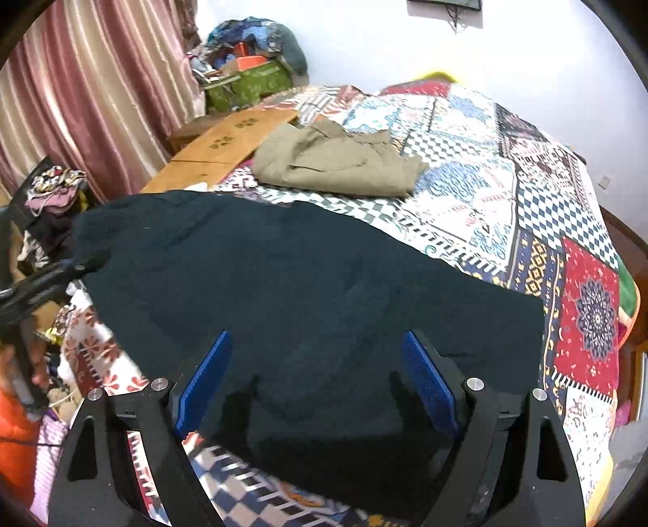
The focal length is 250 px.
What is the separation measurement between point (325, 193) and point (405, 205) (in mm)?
128

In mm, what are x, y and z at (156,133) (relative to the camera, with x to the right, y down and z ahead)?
(-998, -847, 1159)

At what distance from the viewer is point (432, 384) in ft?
0.248

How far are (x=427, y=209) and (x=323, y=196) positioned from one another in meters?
0.153

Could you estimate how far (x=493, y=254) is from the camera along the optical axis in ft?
0.782

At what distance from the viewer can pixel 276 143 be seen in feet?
1.452

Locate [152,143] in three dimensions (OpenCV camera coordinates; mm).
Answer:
(-1007, -771, 1151)

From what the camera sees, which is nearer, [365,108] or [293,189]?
[293,189]

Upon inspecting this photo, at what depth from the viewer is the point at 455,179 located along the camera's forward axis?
29.3cm

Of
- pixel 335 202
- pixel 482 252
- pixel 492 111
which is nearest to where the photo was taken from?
pixel 482 252

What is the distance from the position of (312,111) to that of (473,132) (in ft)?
2.012

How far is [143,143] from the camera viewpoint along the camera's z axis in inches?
43.41

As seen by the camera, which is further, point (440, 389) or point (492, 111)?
point (492, 111)

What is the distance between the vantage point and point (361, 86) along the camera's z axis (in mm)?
1255

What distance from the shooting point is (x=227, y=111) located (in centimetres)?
133.9

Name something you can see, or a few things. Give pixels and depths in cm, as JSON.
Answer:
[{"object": "patchwork quilt", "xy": [527, 203], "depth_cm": 25.8}, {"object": "pants", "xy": [304, 284], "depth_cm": 17.9}]

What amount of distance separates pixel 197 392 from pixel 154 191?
29.07 inches

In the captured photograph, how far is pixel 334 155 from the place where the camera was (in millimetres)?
376
